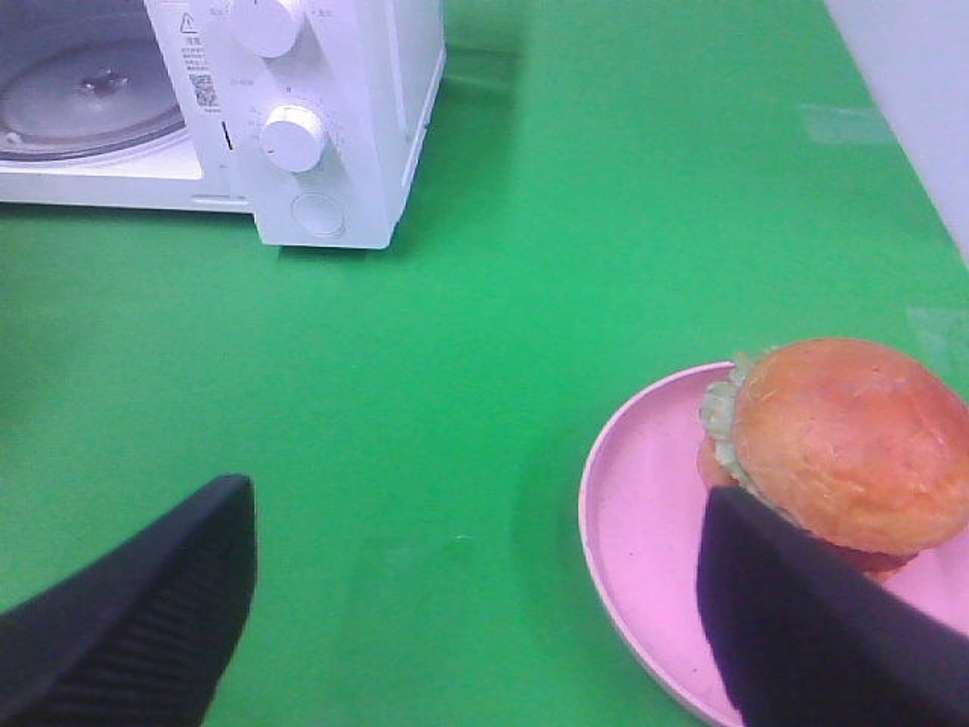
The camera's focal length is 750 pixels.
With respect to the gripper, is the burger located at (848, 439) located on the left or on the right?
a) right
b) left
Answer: a) right
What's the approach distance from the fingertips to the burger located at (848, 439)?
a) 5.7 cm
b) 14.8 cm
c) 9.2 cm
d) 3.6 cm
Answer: b) 14.8 cm
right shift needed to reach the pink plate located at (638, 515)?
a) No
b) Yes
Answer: b) Yes
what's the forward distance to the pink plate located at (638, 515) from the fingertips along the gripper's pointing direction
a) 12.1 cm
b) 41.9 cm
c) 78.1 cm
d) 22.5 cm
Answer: d) 22.5 cm
